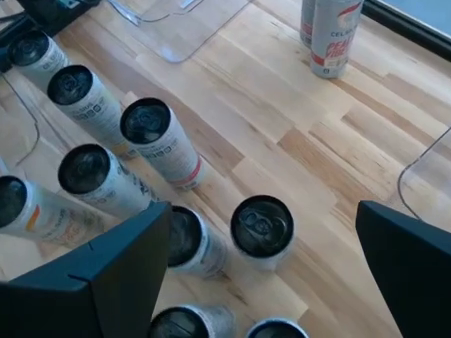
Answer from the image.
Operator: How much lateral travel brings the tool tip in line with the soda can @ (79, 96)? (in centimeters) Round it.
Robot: 19 centimeters left
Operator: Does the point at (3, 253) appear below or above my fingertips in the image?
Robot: below
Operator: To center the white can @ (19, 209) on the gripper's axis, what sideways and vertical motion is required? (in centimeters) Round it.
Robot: 22 centimeters left; 10 centimeters down
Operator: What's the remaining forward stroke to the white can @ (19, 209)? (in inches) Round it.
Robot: around 7 inches
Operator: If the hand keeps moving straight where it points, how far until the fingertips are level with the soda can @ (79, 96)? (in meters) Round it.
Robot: around 0.26 meters
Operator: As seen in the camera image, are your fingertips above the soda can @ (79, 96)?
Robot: no
